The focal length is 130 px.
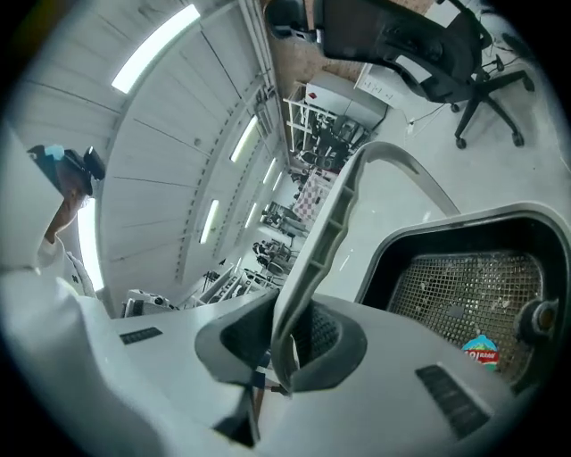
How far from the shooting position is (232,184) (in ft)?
11.91

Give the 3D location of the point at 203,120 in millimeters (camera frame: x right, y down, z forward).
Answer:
(-1355, -1753, 1653)

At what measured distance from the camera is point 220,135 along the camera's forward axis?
218.8 centimetres

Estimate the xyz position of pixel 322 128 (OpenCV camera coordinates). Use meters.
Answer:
(0.766, -2.107, 2.443)

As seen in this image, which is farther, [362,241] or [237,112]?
[237,112]

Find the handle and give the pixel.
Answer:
(326, 233)

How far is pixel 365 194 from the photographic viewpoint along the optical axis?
1542mm

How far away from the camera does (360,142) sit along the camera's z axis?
2.28 meters

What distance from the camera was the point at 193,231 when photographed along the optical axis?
100.35 inches

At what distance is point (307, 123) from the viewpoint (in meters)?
2.63

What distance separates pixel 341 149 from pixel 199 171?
107.98 inches

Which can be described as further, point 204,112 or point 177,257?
point 177,257

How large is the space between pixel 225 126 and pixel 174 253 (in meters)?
2.87

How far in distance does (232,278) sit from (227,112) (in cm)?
413.4

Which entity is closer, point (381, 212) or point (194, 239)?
point (381, 212)

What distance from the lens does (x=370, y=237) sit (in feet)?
3.64

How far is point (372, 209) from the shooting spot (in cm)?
125.9

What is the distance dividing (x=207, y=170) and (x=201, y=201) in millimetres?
633
